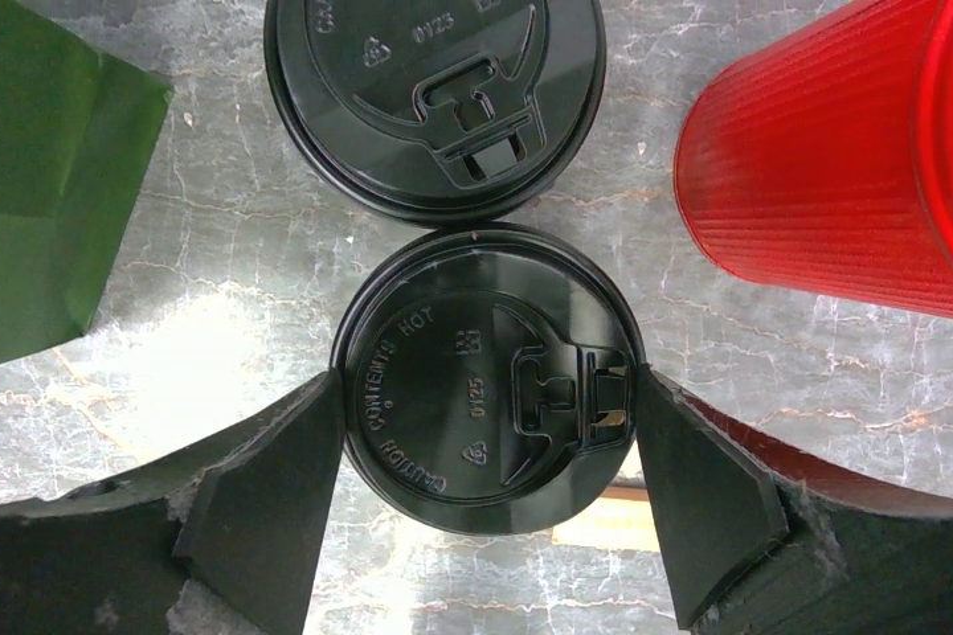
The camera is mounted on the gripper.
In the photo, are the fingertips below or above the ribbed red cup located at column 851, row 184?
below
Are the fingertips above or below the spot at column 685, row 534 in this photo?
above
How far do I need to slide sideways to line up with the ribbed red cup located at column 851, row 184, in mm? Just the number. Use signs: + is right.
+94
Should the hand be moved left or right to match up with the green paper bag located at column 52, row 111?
left
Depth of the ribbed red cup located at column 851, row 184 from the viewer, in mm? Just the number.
148
